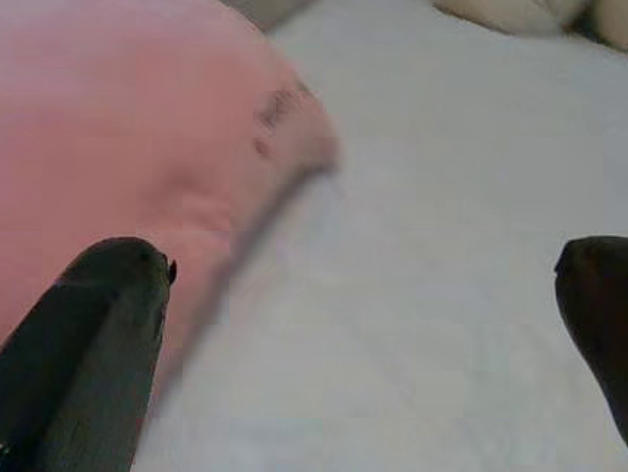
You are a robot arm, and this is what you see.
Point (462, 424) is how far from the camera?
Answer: 0.304 m from the camera.
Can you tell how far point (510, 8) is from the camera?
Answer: Maybe 0.927 m.
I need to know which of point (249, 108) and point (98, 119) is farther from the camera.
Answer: The more distant is point (249, 108).
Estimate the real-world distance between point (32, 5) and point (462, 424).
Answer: About 0.312 m apart.
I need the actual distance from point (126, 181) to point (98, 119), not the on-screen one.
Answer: I'd say 0.034 m.
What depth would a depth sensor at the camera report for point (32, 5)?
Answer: The camera is 0.307 m from point (32, 5).
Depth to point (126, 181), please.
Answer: Looks like 0.274 m.
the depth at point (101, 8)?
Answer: Point (101, 8) sits about 0.327 m away.
